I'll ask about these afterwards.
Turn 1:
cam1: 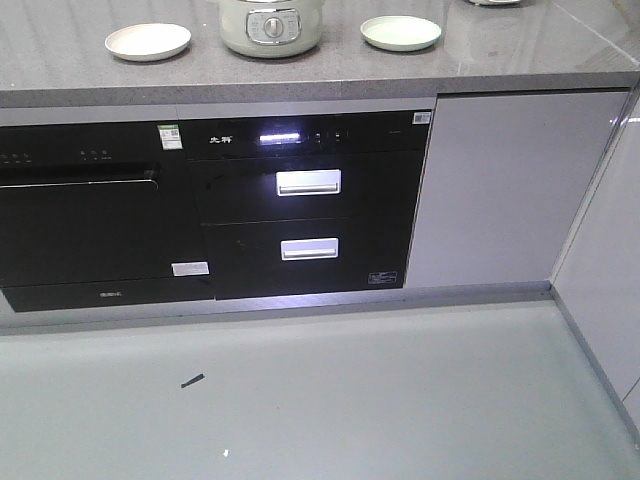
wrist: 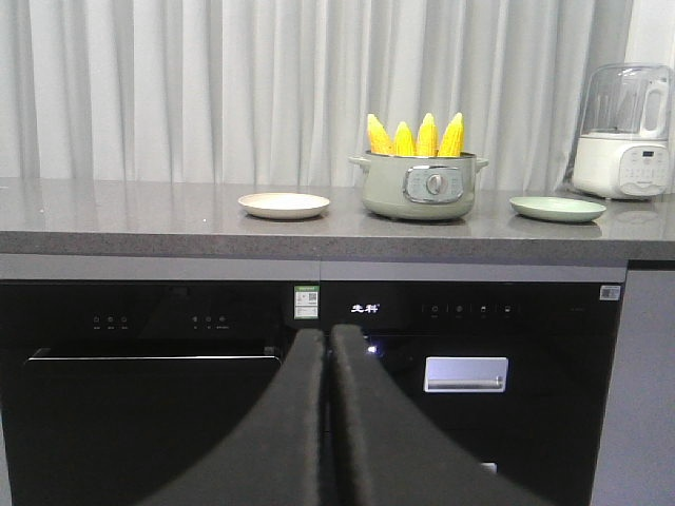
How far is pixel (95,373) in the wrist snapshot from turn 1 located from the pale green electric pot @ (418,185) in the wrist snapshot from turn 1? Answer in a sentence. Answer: The direct distance between pixel (95,373) in the wrist snapshot from turn 1 and the pale green electric pot @ (418,185) in the wrist snapshot from turn 1 works out to 69.0 centimeters.
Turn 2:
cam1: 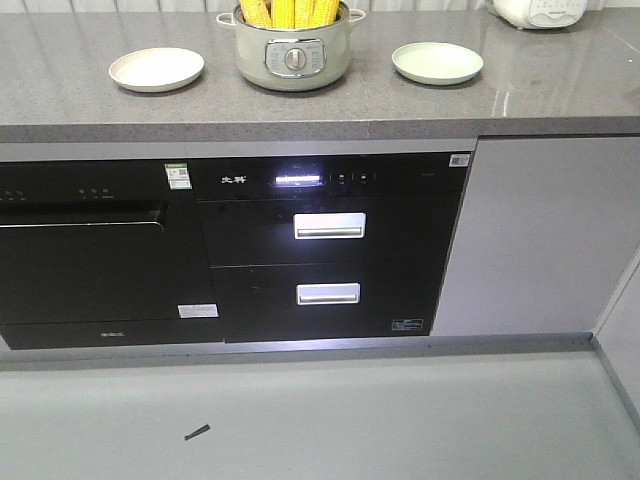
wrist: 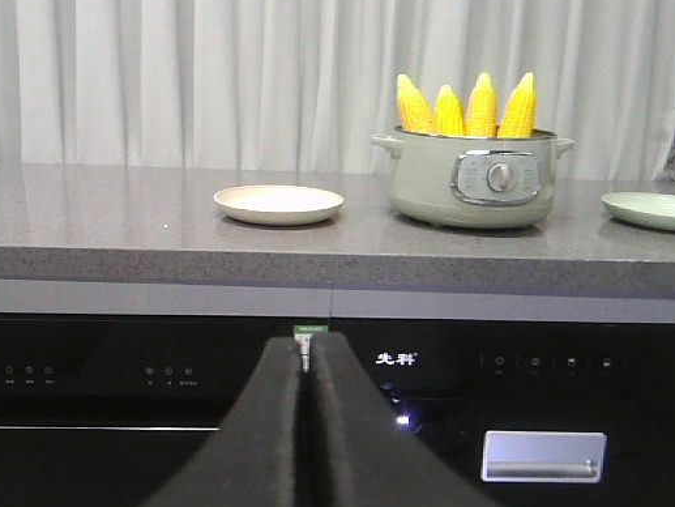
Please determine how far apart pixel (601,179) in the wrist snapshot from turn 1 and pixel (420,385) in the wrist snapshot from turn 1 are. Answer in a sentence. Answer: The estimated distance from pixel (420,385) in the wrist snapshot from turn 1 to pixel (601,179) in the wrist snapshot from turn 1 is 81.5 centimeters.
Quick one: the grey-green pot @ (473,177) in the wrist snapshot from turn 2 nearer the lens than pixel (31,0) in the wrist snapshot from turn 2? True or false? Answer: True.
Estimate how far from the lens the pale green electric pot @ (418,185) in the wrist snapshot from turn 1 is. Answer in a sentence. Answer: The pale green electric pot @ (418,185) in the wrist snapshot from turn 1 lies at roughly 101.5 centimeters from the camera.
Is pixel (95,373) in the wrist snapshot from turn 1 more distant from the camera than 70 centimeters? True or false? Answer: True.
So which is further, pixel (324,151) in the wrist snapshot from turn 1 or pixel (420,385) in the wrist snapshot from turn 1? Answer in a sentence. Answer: Ranking pixel (324,151) in the wrist snapshot from turn 1 and pixel (420,385) in the wrist snapshot from turn 1 by depth, the farther comes out as pixel (324,151) in the wrist snapshot from turn 1.
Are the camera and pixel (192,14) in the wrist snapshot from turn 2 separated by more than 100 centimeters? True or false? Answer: True.
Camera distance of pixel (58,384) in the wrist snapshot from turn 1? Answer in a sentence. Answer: In camera coordinates, pixel (58,384) in the wrist snapshot from turn 1 has a depth of 95.1 centimeters.
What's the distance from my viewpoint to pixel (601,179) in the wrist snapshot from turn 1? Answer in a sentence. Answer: The distance from the camera to pixel (601,179) in the wrist snapshot from turn 1 is 142.3 centimeters.
